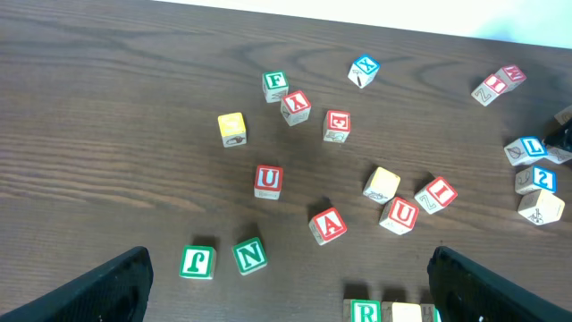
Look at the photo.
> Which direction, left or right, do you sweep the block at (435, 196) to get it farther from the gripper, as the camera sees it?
Right.
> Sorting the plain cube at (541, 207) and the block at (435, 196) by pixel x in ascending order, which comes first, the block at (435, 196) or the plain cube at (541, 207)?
The block.
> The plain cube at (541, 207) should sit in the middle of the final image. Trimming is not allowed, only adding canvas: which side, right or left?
Right.
